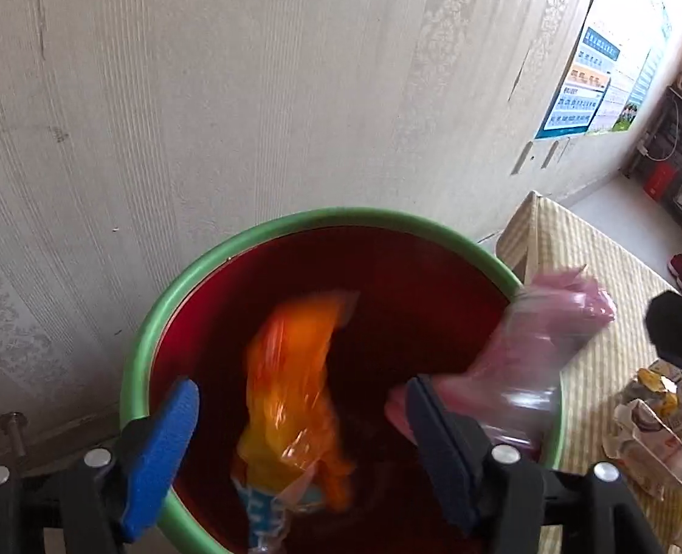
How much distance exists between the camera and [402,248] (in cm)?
26.4

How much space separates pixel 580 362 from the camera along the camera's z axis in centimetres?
25.3

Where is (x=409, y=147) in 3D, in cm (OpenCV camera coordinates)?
(9.1, -16.7, 46.0)

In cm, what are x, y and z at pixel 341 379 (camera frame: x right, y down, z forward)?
(0.1, 9.6, 34.2)

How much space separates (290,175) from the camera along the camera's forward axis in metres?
0.38

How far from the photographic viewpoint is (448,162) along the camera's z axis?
1.797 ft

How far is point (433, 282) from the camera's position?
10.54 inches

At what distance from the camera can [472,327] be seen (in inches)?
10.14

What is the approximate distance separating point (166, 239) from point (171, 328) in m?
0.18

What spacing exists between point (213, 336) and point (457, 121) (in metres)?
0.43

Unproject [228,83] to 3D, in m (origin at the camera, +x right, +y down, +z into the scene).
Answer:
(-0.086, -0.155, 0.259)

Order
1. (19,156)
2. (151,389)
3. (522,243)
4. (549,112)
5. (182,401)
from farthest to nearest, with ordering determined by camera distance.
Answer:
(549,112)
(522,243)
(19,156)
(151,389)
(182,401)

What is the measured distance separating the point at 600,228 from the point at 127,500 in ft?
5.75

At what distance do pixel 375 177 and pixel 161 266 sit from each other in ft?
0.92

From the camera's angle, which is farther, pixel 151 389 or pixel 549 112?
pixel 549 112

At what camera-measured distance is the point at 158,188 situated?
0.29 meters

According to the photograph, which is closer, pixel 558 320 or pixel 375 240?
pixel 558 320

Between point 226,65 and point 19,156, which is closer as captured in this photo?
point 19,156

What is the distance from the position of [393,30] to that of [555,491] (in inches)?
14.76

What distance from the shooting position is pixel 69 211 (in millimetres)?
245

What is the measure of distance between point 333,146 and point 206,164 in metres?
0.14

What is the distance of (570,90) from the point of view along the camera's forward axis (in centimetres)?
62.7

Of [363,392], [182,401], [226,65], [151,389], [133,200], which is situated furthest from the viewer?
[363,392]
